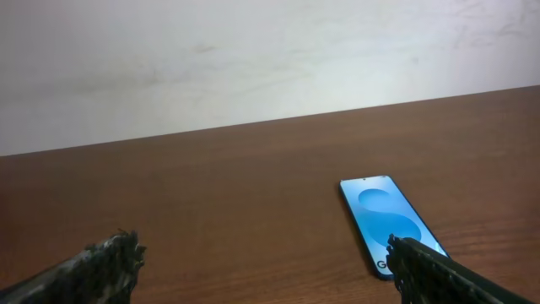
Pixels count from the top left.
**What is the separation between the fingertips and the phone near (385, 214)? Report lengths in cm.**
About 27.9 centimetres.

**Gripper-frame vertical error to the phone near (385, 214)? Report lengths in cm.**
14.2 centimetres down.

